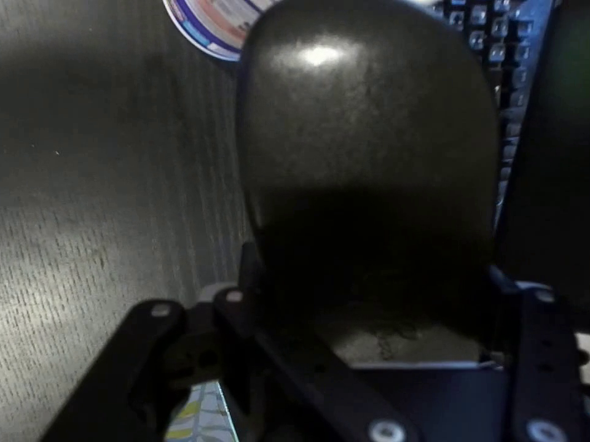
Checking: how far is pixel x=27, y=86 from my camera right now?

29.9 centimetres

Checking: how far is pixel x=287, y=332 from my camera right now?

9.8 centimetres

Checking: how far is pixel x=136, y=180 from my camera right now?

33.9 centimetres

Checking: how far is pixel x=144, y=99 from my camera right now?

32.7 centimetres

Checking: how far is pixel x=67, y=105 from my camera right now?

31.0 centimetres

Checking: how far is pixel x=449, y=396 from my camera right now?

8.9 centimetres

